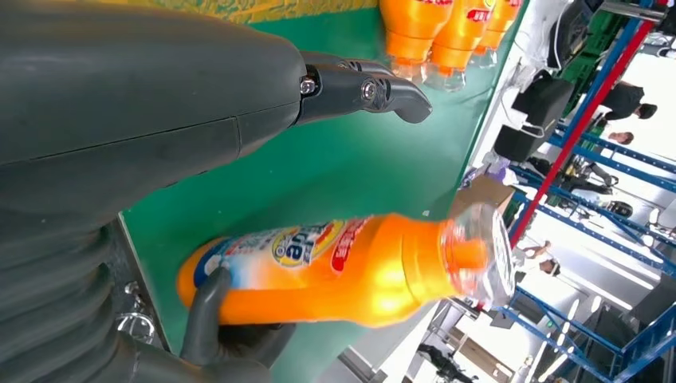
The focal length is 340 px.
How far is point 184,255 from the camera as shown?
1.076 feet
